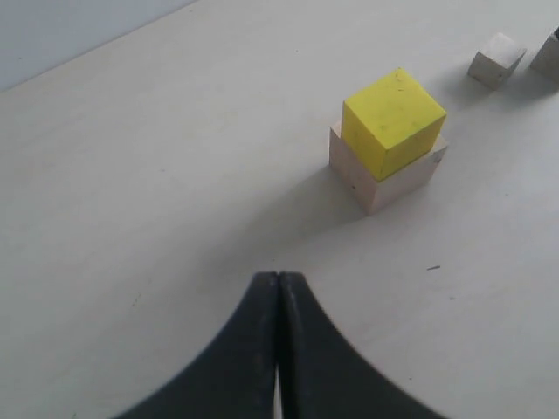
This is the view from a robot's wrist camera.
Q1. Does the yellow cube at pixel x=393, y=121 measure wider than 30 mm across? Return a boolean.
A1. True

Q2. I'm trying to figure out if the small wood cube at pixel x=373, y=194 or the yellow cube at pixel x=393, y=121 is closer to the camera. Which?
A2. The yellow cube

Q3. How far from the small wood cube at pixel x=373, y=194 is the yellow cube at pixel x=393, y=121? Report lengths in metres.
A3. 0.089 m

